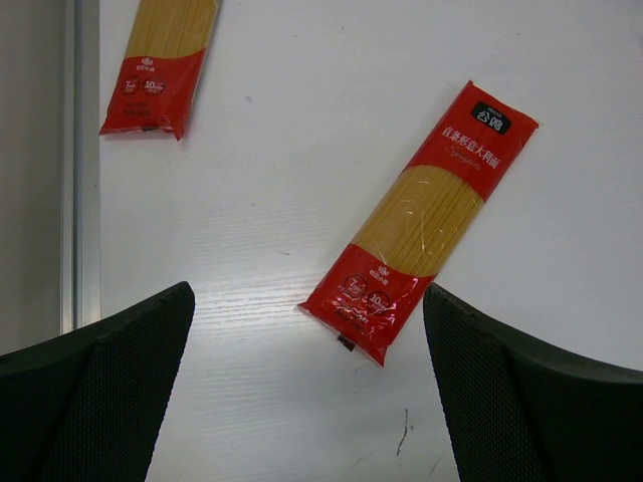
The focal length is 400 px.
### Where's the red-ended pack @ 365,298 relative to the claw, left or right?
Right.

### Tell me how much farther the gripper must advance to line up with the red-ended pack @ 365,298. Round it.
10 cm.

